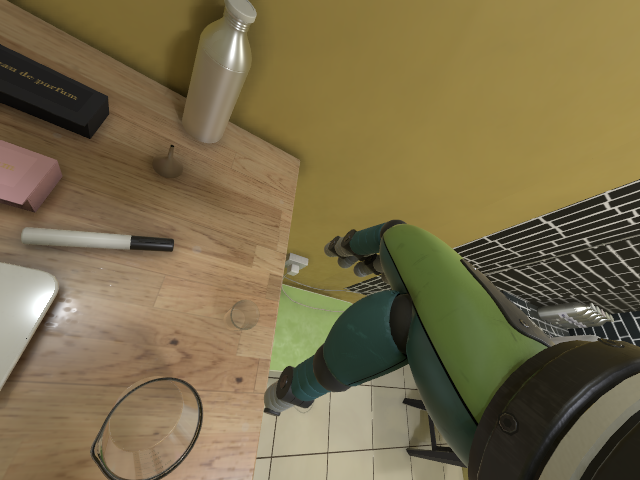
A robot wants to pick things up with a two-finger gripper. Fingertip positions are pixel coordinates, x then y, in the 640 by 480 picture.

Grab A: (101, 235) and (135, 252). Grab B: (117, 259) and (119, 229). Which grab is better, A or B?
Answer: B

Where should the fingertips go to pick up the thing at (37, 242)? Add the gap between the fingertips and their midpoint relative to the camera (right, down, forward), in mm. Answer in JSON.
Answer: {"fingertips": [[104, 258], [108, 228]], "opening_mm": 39, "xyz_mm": [-255, 4, 305]}

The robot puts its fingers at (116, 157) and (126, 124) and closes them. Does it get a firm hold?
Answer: No

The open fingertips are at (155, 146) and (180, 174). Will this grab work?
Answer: Yes

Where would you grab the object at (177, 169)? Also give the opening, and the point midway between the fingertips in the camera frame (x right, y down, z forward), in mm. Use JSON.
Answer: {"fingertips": [[161, 142], [177, 179]], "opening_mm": 63, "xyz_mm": [-220, -116, 372]}

